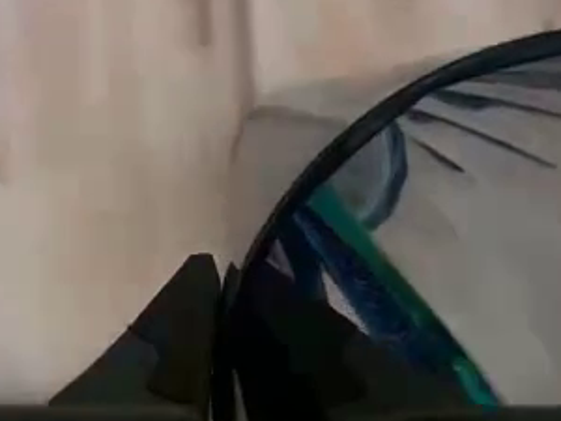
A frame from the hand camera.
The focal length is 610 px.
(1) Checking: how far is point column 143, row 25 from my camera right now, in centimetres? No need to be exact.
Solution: 23 centimeters.
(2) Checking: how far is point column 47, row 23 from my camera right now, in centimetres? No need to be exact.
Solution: 22 centimeters.
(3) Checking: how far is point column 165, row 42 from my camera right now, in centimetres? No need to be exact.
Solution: 23 centimeters.
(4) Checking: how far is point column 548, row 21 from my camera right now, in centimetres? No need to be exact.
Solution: 26 centimeters.
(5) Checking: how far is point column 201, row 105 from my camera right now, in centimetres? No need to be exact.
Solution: 23 centimeters.
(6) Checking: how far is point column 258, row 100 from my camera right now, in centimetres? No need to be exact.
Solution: 24 centimeters.
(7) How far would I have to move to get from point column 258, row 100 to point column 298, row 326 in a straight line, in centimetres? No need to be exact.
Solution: 17 centimeters.
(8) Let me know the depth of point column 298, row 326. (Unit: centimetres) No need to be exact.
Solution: 8 centimeters.
